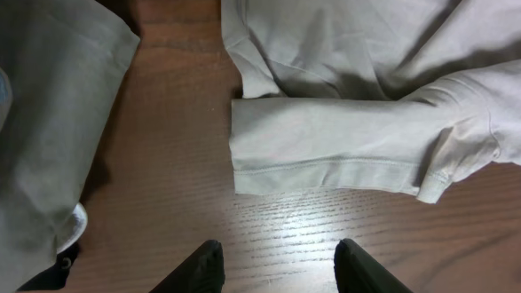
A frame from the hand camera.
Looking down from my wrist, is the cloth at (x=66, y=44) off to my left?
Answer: Yes
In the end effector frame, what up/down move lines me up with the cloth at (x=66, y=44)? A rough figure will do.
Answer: 2 in up
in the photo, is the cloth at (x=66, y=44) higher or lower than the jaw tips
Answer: Higher
